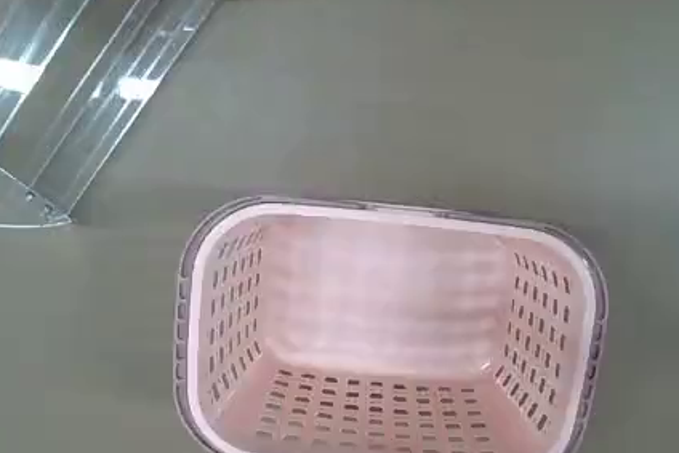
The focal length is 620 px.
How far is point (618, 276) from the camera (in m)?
0.609
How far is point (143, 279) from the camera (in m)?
0.602
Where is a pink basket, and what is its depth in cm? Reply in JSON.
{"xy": [362, 338], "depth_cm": 61.2}
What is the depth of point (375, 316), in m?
0.608
